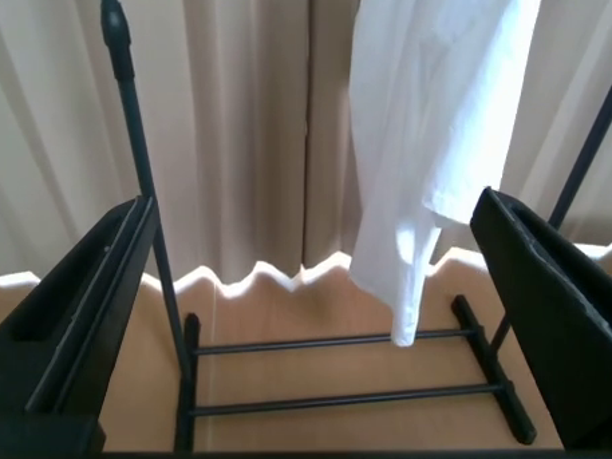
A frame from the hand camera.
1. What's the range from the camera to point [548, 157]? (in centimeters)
118.8 centimeters.
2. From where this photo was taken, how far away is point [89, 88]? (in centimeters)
92.6 centimeters.
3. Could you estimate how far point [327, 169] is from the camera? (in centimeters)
111.9 centimeters.
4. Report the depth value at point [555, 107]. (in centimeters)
109.0 centimeters.
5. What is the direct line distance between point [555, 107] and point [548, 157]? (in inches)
5.8 inches.
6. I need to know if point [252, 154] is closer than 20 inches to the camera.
Nope.
